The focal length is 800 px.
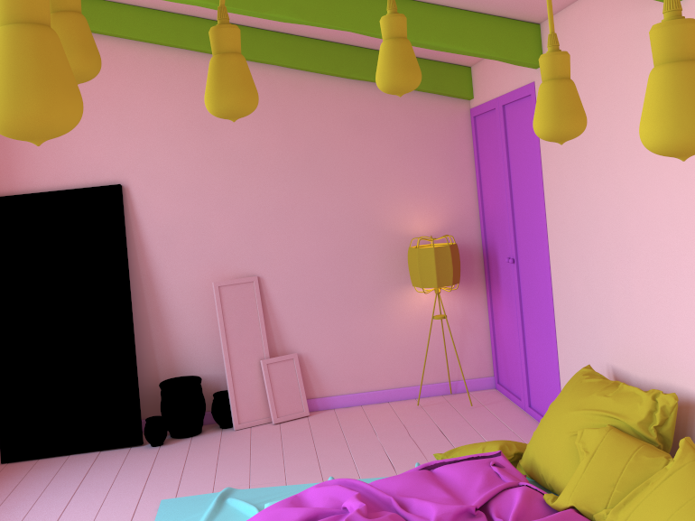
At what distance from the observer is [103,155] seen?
6908 millimetres

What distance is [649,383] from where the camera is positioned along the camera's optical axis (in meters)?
4.41

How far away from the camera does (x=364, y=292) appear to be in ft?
23.8

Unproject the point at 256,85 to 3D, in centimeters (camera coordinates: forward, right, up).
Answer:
(701, -80, 155)

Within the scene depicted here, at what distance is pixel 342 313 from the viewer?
23.8ft

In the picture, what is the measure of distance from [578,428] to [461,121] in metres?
3.75

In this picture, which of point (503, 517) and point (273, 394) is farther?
point (273, 394)

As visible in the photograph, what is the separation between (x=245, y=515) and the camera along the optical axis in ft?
16.5

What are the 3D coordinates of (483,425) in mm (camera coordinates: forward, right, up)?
(6379, 1071, -1302)

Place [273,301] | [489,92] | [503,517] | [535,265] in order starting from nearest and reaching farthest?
[503,517] → [535,265] → [489,92] → [273,301]

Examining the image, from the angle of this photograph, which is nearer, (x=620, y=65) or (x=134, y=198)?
(x=620, y=65)

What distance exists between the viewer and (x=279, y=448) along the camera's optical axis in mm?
6297

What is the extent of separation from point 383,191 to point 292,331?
150 centimetres

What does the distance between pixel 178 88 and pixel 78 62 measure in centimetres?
582

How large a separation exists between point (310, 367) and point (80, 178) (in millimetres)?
2618

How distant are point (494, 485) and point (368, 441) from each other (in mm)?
2195

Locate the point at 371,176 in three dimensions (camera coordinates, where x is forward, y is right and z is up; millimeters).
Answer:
(7191, 215, 756)

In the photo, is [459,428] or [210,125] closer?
[459,428]

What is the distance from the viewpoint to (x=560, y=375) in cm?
576

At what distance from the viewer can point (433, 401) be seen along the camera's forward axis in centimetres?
722

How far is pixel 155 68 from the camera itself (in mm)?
6906

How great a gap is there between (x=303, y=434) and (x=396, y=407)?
969mm

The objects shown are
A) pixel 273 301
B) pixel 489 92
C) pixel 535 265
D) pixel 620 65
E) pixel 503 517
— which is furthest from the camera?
pixel 273 301
